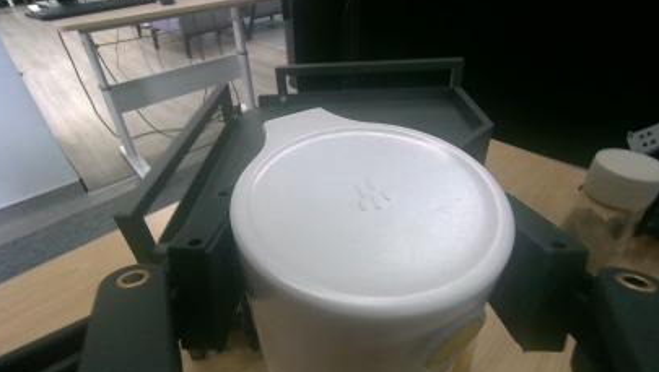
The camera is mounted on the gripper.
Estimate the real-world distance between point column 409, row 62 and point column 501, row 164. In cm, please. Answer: Around 22.7 cm.
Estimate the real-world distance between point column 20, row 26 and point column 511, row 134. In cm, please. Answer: Around 523.7 cm.
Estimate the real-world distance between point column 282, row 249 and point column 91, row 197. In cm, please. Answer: Around 198.6 cm.
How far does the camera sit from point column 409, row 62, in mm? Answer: Around 447 mm.
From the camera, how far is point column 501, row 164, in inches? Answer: Around 21.4 in.
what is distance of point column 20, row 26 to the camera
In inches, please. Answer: Around 156.0 in.
